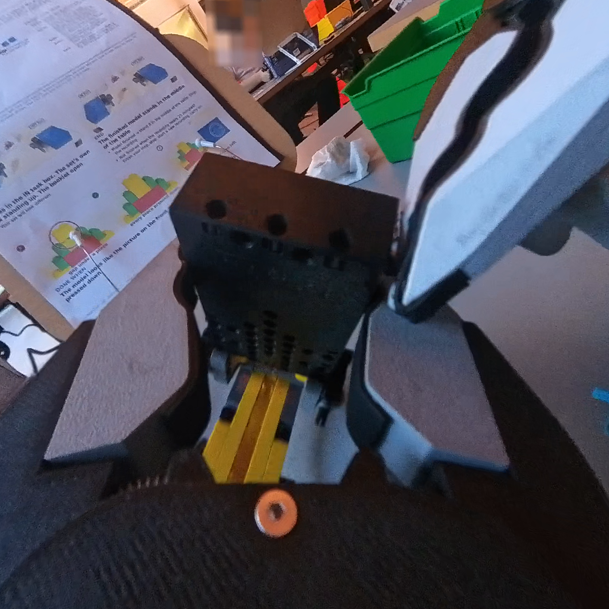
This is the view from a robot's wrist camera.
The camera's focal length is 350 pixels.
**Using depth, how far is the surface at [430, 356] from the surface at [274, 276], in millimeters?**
Around 45 millimeters.

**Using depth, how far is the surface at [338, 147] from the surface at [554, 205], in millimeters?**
Around 422 millimeters.

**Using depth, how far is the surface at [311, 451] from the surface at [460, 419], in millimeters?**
Around 151 millimeters.

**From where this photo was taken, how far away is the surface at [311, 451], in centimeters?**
Estimated at 21 centimeters.

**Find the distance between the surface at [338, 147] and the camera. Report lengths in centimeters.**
Roughly 45 centimeters from the viewpoint.

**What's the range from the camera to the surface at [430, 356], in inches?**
The depth is 3 inches.

